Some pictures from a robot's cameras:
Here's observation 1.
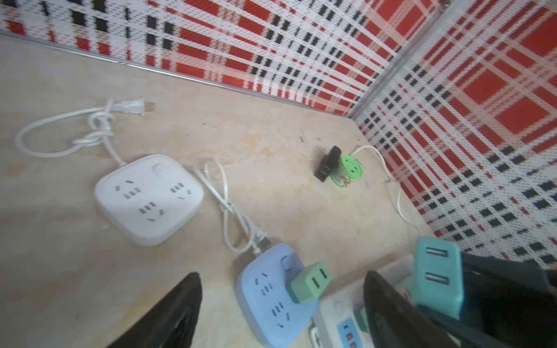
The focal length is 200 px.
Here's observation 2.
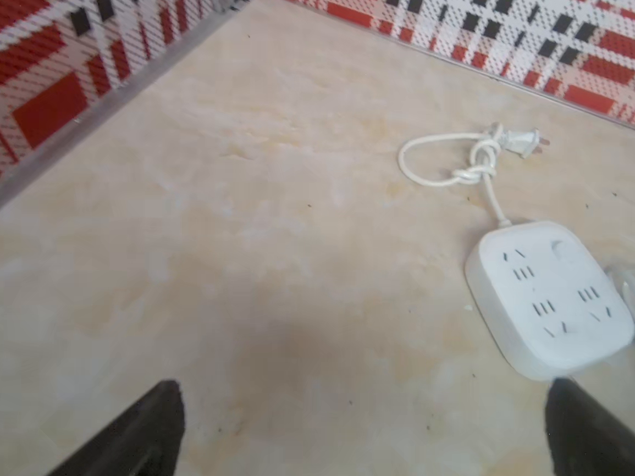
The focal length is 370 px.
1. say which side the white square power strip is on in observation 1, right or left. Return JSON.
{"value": "left"}
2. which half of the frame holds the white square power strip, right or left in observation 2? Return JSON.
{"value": "right"}
